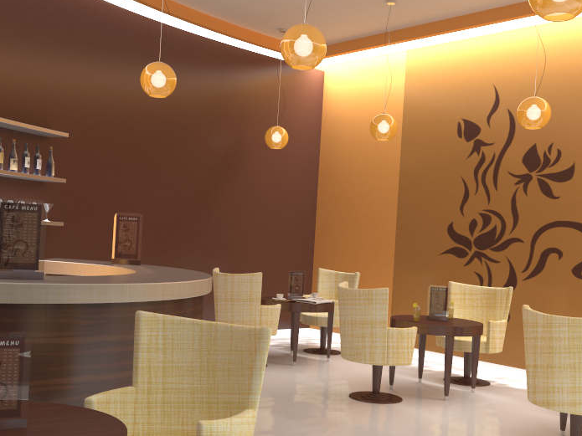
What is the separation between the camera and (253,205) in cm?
990

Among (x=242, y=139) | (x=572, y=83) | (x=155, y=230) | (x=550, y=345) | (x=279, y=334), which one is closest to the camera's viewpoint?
(x=550, y=345)

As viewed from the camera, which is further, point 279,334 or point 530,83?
point 279,334

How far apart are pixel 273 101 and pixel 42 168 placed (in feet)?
12.2

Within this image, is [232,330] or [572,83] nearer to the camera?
[232,330]

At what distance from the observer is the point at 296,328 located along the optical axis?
8.02 m

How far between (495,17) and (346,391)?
14.2ft

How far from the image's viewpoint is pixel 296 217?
10.4 m

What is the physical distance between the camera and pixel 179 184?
9.01m

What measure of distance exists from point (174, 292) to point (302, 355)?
4746mm

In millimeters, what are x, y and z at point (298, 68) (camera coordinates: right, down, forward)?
(50, -991, 4953)

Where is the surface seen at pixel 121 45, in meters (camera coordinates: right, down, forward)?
(-1.87, -1.89, 8.24)

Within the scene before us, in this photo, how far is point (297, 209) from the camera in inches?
411

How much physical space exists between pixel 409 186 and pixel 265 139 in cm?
193

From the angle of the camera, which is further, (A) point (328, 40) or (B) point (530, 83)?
(A) point (328, 40)

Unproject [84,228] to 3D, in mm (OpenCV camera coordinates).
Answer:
(-2185, 108, 7857)

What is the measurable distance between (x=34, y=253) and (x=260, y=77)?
6479mm

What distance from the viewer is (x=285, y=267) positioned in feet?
33.9

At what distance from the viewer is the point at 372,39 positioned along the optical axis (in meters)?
9.46

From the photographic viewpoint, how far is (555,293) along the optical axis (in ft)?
25.7

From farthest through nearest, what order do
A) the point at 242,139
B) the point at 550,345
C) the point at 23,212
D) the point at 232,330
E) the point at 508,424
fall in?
the point at 242,139
the point at 508,424
the point at 550,345
the point at 23,212
the point at 232,330

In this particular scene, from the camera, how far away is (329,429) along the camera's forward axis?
5.40m

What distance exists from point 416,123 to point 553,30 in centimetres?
201
